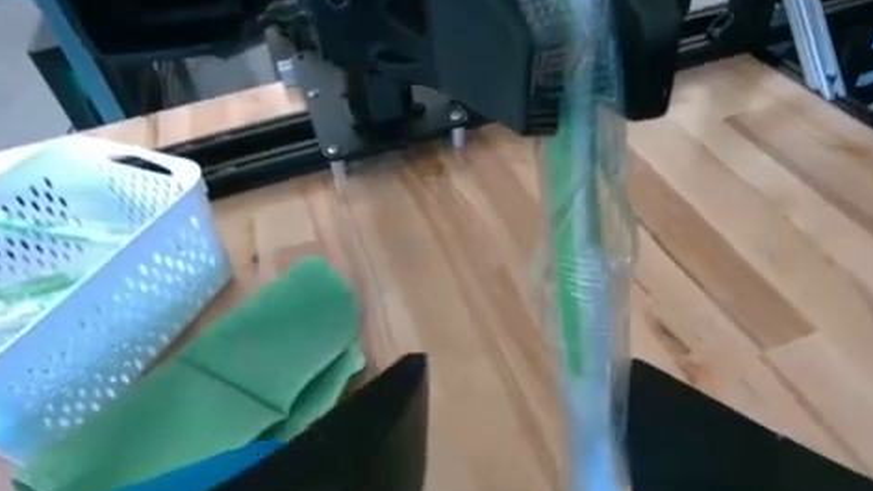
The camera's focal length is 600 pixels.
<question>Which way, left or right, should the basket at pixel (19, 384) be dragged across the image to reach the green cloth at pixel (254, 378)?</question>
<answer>right</answer>
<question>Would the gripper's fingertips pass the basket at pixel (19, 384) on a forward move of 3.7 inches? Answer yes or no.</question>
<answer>no</answer>
